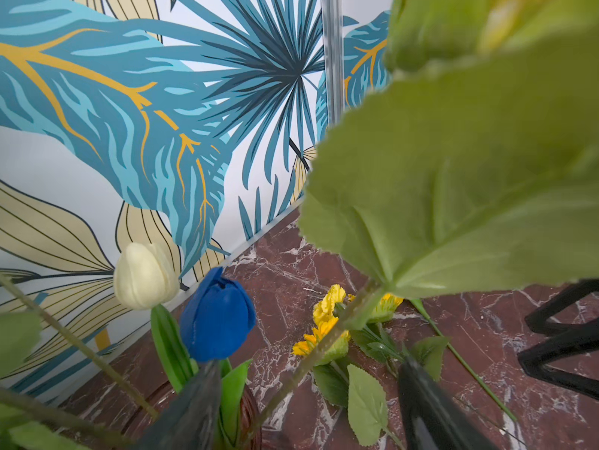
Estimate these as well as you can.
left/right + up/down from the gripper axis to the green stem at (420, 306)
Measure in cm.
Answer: 19.0cm to the right; 22.3cm down
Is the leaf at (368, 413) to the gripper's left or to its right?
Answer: Right
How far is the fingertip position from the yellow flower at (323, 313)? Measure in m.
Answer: 0.301m
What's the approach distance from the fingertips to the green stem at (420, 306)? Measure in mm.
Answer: 260mm
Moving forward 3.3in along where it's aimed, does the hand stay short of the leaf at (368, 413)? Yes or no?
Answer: Yes
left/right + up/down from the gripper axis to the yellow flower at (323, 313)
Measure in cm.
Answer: 2.2cm to the right; 20.0cm down
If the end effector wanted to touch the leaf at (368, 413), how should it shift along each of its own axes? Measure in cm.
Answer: 7.3cm to the right; 24.9cm down; 11.7cm forward
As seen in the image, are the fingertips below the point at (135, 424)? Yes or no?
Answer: No
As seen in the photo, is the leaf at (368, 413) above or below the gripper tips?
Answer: Below
